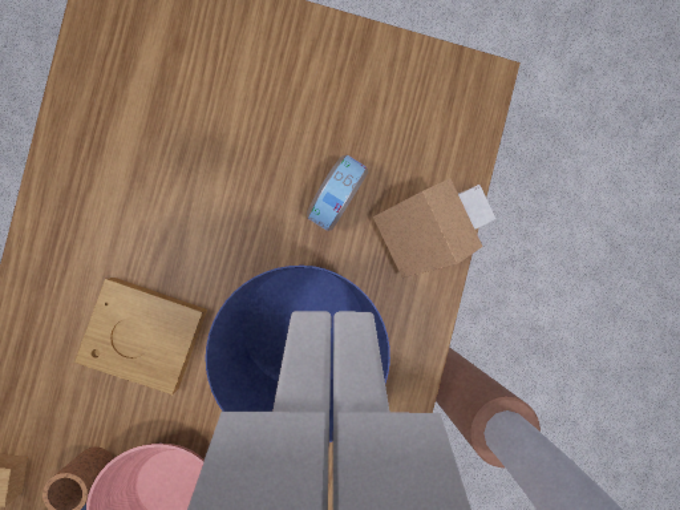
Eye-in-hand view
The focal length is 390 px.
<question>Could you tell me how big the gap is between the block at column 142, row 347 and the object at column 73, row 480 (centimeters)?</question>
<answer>9.8</answer>
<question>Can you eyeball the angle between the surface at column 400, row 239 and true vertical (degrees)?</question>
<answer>30</answer>
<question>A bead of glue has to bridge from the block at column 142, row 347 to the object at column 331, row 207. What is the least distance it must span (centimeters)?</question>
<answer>16.7</answer>
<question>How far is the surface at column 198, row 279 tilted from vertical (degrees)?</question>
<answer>90</answer>
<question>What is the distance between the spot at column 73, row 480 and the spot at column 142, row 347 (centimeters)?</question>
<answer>17.6</answer>
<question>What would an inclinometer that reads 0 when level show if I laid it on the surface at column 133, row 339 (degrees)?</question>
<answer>0</answer>
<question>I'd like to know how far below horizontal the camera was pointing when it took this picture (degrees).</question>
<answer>87</answer>
